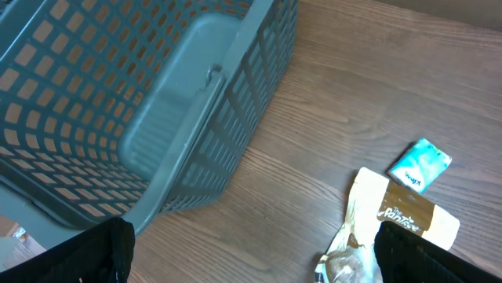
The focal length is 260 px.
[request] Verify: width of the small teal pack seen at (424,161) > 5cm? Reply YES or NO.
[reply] YES
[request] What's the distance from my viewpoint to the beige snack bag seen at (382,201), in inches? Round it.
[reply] 14in
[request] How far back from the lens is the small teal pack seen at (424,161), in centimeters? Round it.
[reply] 38cm
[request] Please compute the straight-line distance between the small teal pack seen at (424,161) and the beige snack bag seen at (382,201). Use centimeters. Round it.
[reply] 9cm
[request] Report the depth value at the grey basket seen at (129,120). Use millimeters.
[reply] 485mm
